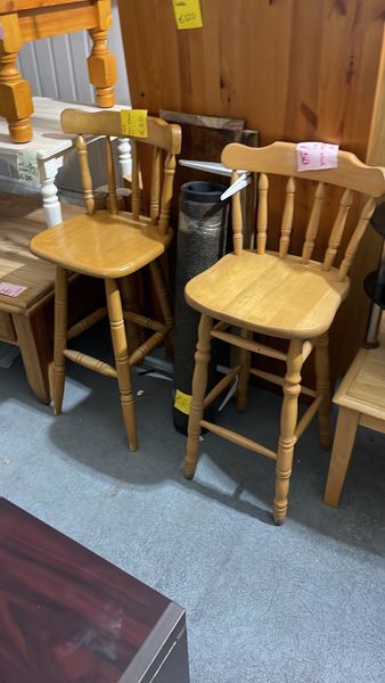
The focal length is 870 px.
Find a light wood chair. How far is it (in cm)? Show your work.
Position in the image: (112, 253)
Edges: (119, 113), (129, 444)
Size in pixels = √((129 − 119)² + (444 − 113)²) = 331 px
Physical size ≈ 103.9 cm
Distance = focal length × physical size ÷ size in pixels = 870 × 103.9 ÷ 331 = 273.1 cm
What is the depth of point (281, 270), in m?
2.534
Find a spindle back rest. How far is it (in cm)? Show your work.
Position in the image: (158, 164)
Edges: (65, 109), (171, 197)
Size in pixels = √((171 − 65)² + (197 − 109)²) = 138 px
Physical size ≈ 43.4 cm
Distance = focal length × physical size ÷ size in pixels = 870 × 43.4 ÷ 138 = 273.6 cm
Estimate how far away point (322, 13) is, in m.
2.331
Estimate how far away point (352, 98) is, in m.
2.398
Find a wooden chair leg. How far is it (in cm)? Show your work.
Position in the image: (287, 430)
Edges: (278, 524), (296, 339)
Size in pixels = √((296 − 278)² + (524 − 339)²) = 186 px
Physical size ≈ 52.2 cm
Distance = focal length × physical size ÷ size in pixels = 870 × 52.2 ÷ 186 = 244.2 cm
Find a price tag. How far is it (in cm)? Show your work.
Position in the image: (317, 156)
Edges: (297, 157), (337, 155)
Size in pixels = √((337 − 297)² + (157 − 155)²) = 40 px
Physical size ≈ 11.1 cm
Distance = focal length × physical size ÷ size in pixels = 870 × 11.1 ÷ 40 = 241.4 cm
